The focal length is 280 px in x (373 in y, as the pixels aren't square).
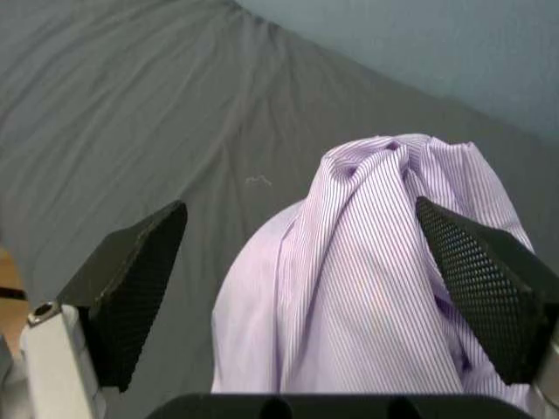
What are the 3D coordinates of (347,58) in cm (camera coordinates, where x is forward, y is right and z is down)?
(56.1, 14.1, -22.5)

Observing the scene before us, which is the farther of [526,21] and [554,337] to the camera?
[526,21]

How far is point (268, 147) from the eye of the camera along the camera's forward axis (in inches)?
16.67

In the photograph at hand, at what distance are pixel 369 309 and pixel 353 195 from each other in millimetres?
49

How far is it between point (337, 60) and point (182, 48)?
0.327 m

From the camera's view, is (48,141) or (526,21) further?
(48,141)

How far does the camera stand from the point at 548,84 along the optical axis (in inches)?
14.58

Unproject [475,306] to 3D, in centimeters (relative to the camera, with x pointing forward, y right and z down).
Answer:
(8.7, 6.2, 2.3)

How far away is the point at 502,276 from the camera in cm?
7.6

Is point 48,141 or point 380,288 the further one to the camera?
point 48,141

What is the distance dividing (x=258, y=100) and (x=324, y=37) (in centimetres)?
21.1

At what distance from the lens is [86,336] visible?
0.226 ft

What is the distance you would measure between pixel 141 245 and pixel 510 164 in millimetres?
448

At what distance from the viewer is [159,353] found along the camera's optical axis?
0.301 m

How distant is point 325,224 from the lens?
6.57 inches

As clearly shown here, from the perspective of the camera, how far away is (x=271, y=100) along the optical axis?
0.482 m

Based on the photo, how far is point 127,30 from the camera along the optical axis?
657mm

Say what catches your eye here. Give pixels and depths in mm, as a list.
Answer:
- crumpled lilac striped shirt (376,287): 145 mm
